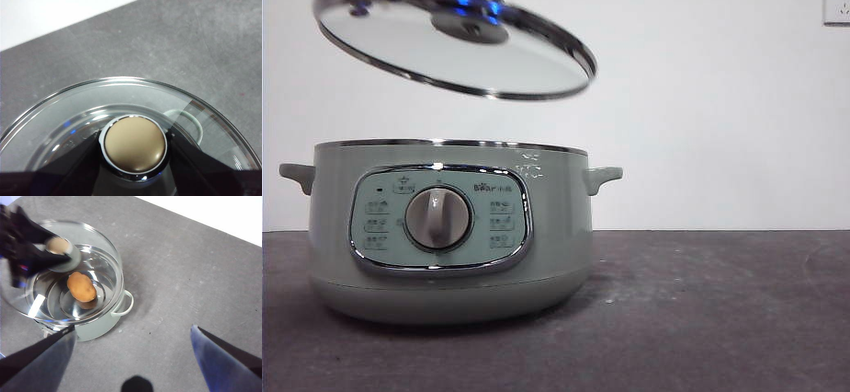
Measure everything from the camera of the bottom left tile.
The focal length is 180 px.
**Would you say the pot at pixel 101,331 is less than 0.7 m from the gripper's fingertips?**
yes

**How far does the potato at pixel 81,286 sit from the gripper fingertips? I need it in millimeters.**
375 mm

